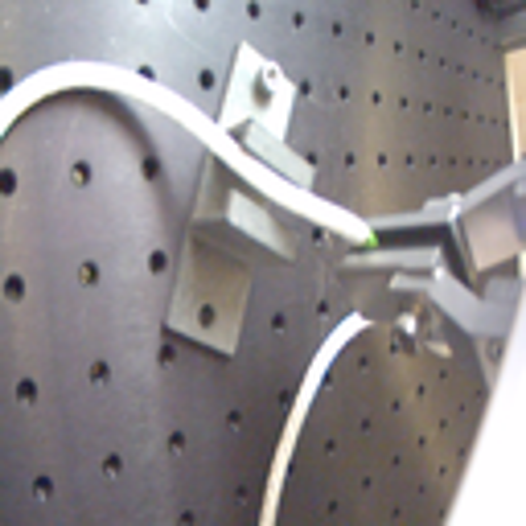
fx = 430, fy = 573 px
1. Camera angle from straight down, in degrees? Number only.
35
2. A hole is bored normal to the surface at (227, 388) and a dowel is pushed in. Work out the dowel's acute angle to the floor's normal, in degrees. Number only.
0
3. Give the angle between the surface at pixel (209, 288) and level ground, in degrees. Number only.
1
